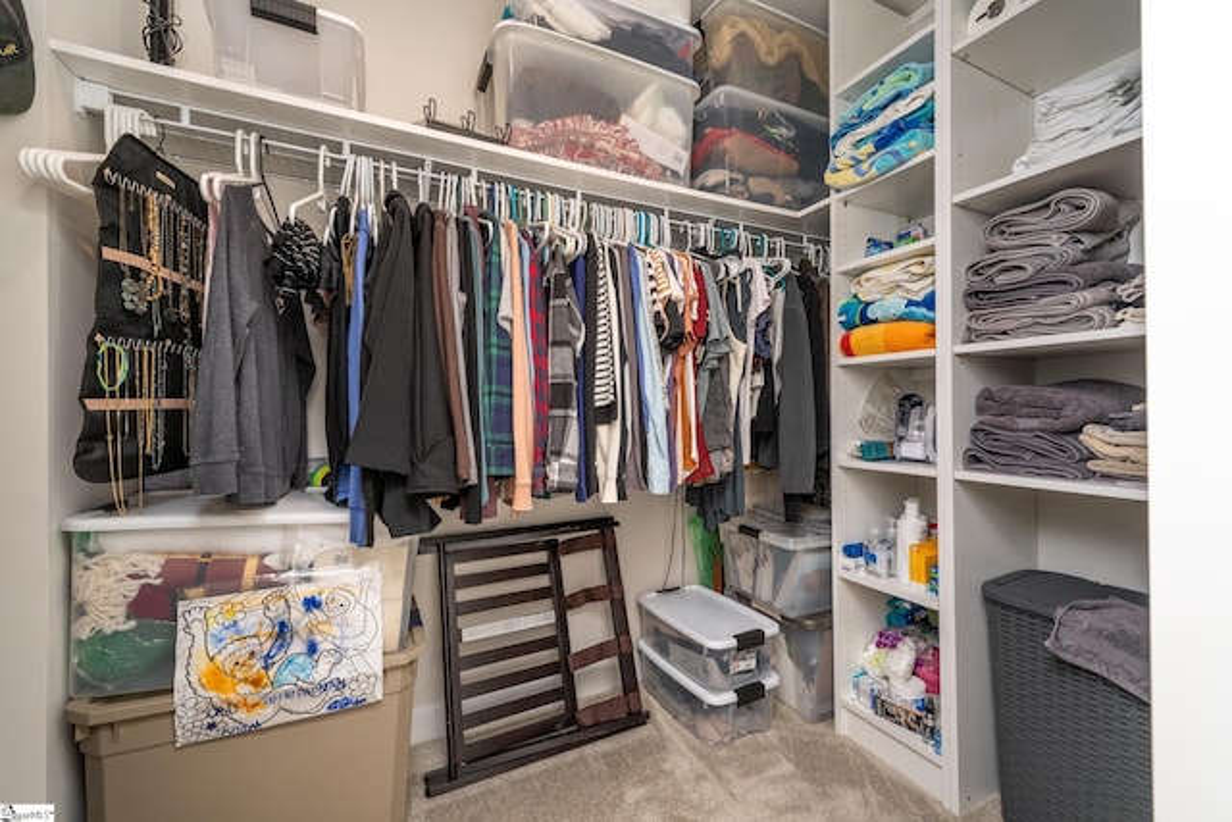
### How far into the scene is the lidded plastic container seen at (x=590, y=102), counting from the camera? Give it in feet. Tell me briefly.
The depth is 5.2 feet.

